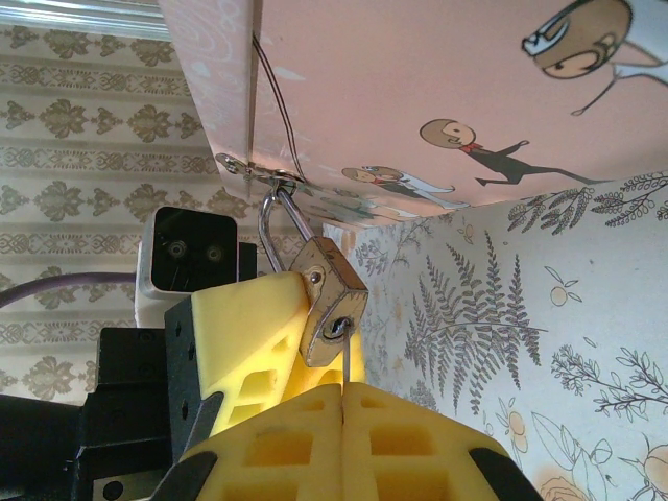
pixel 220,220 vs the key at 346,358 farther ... Pixel 220,220.
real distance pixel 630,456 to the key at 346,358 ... 0.100 m.
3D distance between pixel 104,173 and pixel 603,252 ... 0.739 m.
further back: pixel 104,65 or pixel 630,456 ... Pixel 104,65.
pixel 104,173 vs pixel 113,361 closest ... Pixel 113,361.
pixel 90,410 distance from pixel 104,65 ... 0.746 m.
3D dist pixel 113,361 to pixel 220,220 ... 0.081 m.
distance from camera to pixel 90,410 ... 0.142 m.
